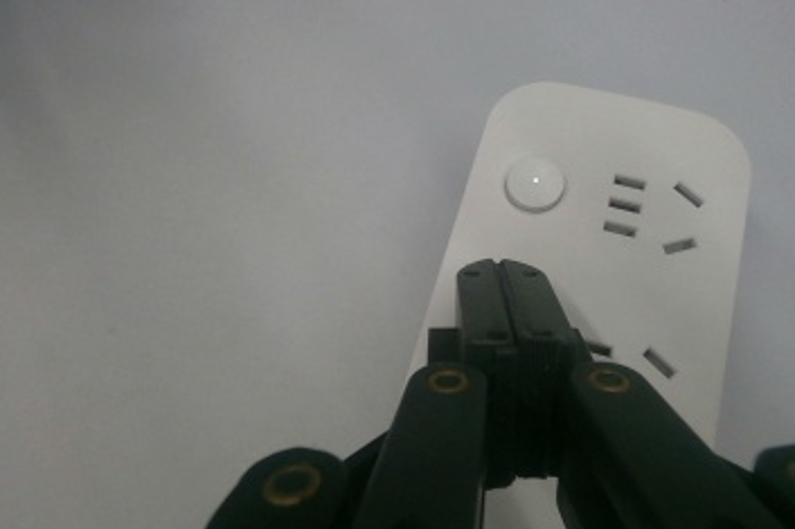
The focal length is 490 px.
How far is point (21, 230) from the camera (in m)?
0.161
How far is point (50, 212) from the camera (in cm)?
16.3
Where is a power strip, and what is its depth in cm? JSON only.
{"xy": [606, 192], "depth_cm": 12.0}
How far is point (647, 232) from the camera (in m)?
0.116
